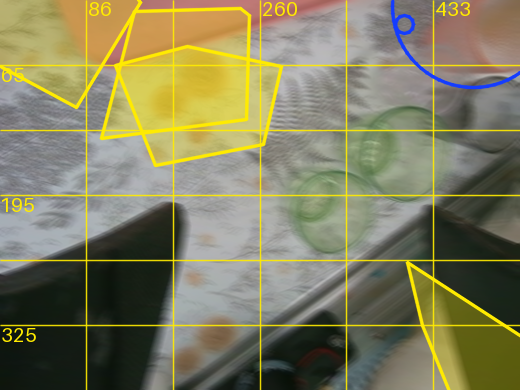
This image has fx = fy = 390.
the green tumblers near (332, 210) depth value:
16.3 in.
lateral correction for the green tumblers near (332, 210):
1.3 in to the right.
